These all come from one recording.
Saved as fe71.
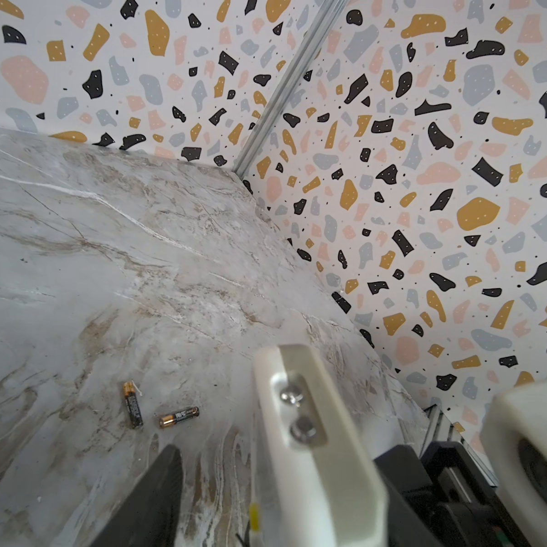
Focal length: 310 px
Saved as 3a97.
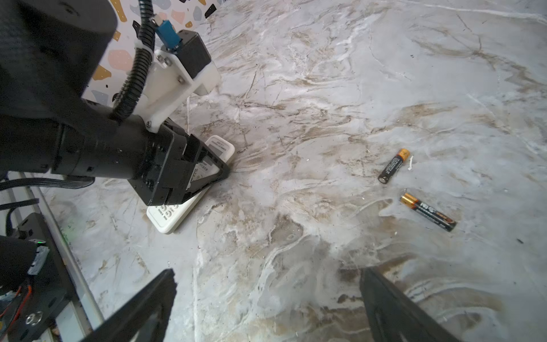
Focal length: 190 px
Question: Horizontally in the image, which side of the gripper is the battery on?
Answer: right

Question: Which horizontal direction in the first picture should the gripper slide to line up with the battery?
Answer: left

